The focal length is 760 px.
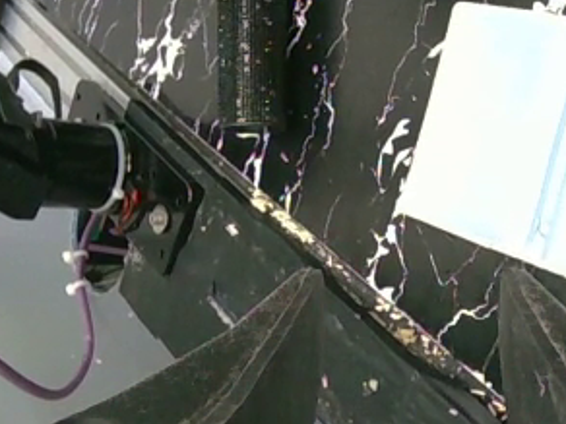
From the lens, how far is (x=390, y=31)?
1.267 ft

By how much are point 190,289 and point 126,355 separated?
0.10m

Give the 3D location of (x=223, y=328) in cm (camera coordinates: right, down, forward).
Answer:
(-3.5, 7.2, 48.6)

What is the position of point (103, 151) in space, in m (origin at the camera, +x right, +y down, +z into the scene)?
(-0.121, -0.042, 0.551)

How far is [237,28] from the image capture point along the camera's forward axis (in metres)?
0.43

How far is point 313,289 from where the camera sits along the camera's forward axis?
13.6 cm

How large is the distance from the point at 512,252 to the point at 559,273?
23mm

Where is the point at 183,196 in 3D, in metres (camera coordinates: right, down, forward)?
(-0.064, -0.011, 0.521)

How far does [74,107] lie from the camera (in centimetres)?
65.0

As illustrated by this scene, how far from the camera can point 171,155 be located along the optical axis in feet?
1.78

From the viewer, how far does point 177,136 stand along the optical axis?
541 millimetres

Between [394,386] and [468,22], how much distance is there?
181 millimetres

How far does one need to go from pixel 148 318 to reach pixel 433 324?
260 millimetres

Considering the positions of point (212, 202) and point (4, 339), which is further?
point (4, 339)

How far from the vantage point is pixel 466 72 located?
34.3 centimetres

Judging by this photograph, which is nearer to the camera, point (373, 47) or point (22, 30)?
point (373, 47)

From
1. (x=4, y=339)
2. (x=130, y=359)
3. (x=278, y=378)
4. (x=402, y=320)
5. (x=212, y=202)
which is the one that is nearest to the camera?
(x=278, y=378)

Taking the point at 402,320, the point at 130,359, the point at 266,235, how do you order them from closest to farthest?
1. the point at 402,320
2. the point at 266,235
3. the point at 130,359

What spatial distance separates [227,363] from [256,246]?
14.63 inches

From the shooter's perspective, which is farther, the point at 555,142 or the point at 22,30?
the point at 22,30

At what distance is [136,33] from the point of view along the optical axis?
0.59 m

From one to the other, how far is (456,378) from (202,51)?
288mm

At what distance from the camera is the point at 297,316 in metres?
0.12
